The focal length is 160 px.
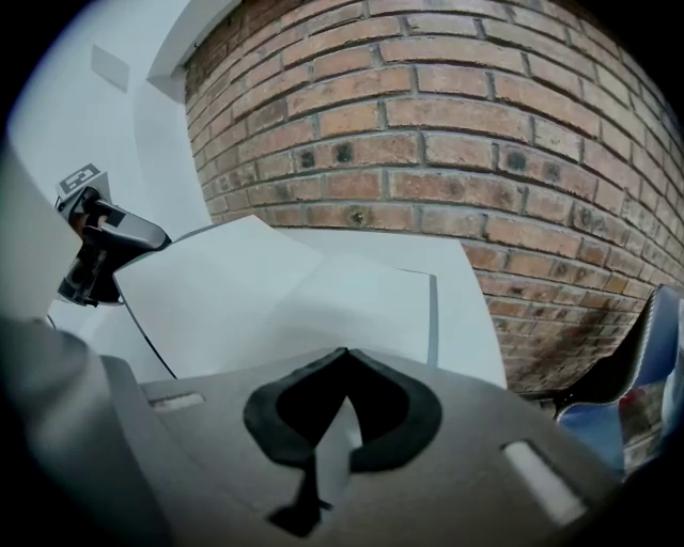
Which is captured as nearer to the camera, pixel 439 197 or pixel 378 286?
pixel 378 286

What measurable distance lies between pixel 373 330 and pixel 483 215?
27.3 cm

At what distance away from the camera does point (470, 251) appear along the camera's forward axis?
0.260m

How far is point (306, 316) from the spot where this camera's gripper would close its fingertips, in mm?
54

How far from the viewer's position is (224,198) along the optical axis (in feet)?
1.422

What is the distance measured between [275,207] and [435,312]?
408 mm

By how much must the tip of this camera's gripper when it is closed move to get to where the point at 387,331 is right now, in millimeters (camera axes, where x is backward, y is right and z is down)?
(-22, 43, -2)

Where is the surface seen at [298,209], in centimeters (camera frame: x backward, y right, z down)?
(-35.8, -10.6, -14.1)

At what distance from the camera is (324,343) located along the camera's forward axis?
0.130 meters

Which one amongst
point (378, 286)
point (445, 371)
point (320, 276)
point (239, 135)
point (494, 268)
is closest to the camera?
point (445, 371)

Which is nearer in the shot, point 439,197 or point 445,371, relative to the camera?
point 445,371

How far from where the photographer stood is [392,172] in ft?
0.805

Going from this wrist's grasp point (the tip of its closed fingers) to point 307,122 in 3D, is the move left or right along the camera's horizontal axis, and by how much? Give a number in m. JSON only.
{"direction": "left", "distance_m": 0.063}

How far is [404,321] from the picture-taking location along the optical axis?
13.5cm

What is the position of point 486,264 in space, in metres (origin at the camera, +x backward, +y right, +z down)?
(-0.257, 0.279, -0.012)

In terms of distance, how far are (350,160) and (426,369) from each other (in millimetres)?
320

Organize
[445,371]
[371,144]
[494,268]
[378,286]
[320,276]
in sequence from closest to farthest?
[445,371] < [378,286] < [320,276] < [371,144] < [494,268]

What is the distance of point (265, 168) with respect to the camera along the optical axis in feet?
1.073

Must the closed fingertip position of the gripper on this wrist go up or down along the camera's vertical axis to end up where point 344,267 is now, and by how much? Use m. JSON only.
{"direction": "up", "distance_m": 0.057}

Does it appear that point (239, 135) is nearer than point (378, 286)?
No

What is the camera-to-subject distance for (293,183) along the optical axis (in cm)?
32.5

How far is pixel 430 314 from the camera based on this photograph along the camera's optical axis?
137mm

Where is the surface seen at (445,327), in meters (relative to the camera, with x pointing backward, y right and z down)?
(-0.123, 0.087, 0.049)

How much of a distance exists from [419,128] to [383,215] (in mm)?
161

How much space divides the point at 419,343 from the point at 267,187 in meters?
0.433

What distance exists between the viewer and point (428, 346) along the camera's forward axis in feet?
0.365

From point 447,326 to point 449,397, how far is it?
6.0 centimetres
